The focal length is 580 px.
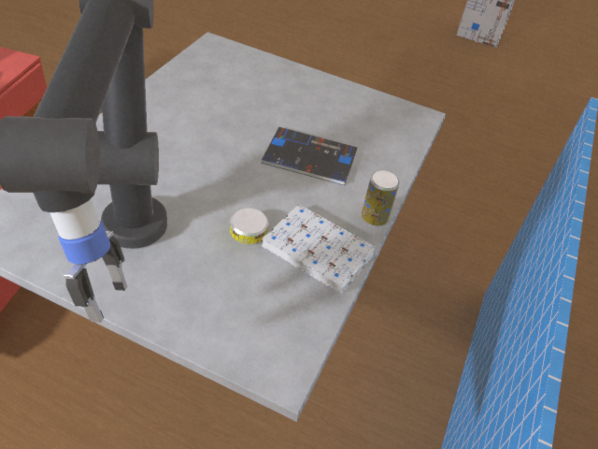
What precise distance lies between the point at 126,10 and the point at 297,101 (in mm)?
774

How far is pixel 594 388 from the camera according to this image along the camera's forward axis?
6.312 ft

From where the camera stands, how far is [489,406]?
1283 mm

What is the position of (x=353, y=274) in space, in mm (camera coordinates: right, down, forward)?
(115, 105, 1234)

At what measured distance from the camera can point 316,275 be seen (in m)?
1.240

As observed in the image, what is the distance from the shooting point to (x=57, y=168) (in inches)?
30.60

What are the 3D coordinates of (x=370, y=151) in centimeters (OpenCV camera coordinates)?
(19.3, -19.8, 157.0)

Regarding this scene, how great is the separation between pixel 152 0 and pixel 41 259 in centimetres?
56.4

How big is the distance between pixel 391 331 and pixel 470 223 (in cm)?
67.8

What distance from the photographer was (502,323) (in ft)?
5.024

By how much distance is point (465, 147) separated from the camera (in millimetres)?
2765

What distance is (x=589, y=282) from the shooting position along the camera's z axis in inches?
88.43

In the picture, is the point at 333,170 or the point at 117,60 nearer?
the point at 117,60

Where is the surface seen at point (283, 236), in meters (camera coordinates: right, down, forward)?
(-0.034, 0.026, 1.288)

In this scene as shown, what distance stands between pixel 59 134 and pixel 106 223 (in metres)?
0.489

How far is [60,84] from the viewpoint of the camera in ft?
2.762

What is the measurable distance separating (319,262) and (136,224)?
39.3 cm

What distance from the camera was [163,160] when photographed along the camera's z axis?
145.3 centimetres

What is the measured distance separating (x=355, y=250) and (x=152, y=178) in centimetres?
45.8
